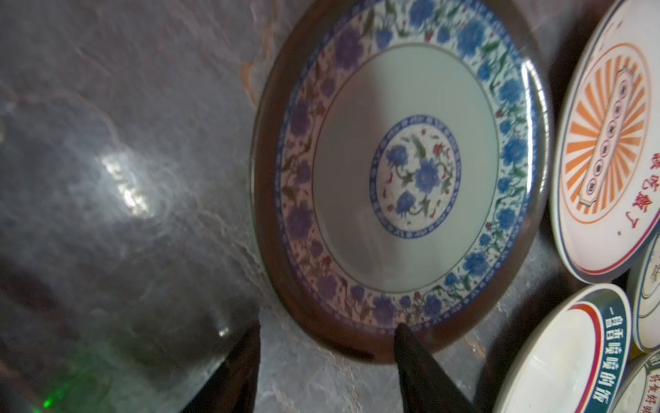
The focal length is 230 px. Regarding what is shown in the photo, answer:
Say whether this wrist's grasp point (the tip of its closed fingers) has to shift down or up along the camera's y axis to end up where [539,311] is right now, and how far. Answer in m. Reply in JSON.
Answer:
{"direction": "down", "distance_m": 0.025}

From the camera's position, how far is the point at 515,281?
159 millimetres

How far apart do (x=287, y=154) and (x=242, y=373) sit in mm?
69

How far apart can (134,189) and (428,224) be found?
0.125m

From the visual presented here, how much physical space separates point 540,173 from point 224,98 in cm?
15.9

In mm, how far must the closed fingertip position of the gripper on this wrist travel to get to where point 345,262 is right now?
31

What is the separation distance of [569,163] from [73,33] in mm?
245

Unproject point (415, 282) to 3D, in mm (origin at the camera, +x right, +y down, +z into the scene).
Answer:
(47, 39, 125)

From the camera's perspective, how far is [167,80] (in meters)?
0.072

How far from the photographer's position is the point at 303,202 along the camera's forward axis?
91 millimetres

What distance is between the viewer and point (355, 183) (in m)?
0.102

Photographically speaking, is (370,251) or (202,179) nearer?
(202,179)

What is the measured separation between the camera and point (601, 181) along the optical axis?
0.555 feet

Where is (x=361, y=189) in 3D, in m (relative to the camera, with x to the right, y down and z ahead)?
(0.015, -0.007, 0.104)

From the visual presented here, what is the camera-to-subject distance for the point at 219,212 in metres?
0.084

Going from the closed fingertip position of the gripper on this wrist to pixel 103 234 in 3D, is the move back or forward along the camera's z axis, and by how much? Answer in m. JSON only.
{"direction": "back", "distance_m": 0.021}

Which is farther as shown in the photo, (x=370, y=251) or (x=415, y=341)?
(x=370, y=251)

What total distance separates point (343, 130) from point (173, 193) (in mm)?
66

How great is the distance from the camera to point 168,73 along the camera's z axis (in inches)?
2.84

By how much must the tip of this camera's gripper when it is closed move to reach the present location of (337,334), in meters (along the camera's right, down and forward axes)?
(0.005, 0.000, 0.005)

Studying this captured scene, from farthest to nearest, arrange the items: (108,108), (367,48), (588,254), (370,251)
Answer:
(588,254)
(370,251)
(367,48)
(108,108)

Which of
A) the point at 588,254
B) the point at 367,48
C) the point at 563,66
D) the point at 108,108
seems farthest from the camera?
the point at 588,254

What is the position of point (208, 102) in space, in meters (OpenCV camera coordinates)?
(-0.040, -0.032, 0.077)

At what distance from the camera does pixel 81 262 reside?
0.236 ft

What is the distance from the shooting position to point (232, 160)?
8.3 cm

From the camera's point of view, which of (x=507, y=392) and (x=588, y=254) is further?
(x=588, y=254)

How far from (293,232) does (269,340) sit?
0.047 meters
